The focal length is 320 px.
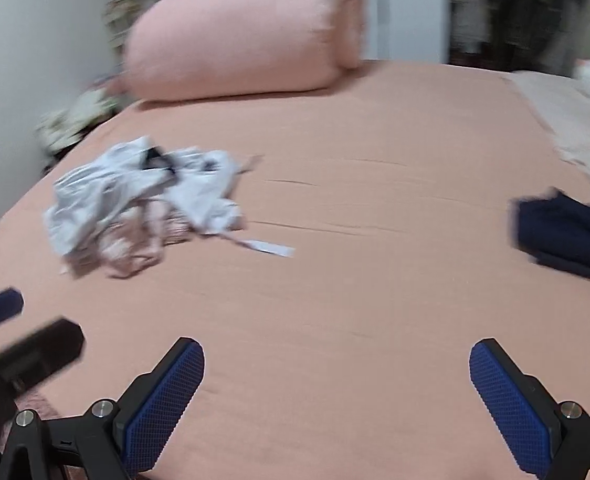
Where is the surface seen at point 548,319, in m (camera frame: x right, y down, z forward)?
(0.281, 0.088, 0.273)

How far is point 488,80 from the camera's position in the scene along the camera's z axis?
96.0cm

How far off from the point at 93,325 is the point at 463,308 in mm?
454

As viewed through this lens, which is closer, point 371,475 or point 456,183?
point 371,475

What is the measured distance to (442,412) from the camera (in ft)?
0.76

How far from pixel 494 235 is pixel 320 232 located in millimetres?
241

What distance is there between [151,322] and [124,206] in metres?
0.18

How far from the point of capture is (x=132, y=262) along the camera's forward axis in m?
0.42

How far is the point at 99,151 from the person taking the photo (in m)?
0.83

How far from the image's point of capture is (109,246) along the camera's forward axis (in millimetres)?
395

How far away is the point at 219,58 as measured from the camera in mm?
828

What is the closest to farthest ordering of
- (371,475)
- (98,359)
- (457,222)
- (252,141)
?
(371,475), (98,359), (457,222), (252,141)

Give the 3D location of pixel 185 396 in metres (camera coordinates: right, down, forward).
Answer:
(-0.034, 0.046, 0.086)

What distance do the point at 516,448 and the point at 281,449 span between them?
22.2cm

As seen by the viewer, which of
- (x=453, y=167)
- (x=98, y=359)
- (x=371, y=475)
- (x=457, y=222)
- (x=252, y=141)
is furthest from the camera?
(x=252, y=141)

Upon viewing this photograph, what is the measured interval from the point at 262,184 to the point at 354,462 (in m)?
0.44

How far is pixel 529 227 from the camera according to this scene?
364 millimetres

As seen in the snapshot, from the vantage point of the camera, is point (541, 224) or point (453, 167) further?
point (453, 167)

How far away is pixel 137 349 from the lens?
329mm

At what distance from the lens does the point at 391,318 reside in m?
0.32

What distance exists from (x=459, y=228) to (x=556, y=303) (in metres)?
0.17

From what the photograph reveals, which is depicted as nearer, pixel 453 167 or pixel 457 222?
pixel 457 222

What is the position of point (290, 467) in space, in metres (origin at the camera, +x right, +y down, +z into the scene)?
(-0.009, 0.185, 0.220)
